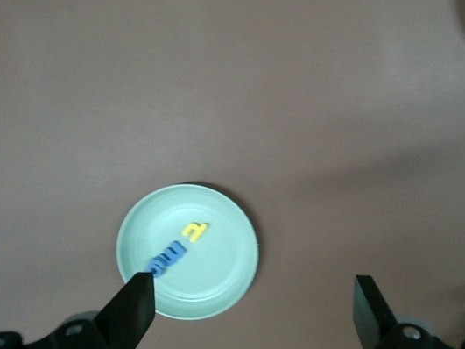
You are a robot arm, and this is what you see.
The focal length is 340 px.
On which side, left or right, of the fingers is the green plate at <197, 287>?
The green plate at <197, 287>? left.
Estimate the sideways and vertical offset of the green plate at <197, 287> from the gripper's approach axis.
You'd move 0.110 m left and 0.154 m down.
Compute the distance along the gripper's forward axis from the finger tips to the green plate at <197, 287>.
It's 0.332 m.
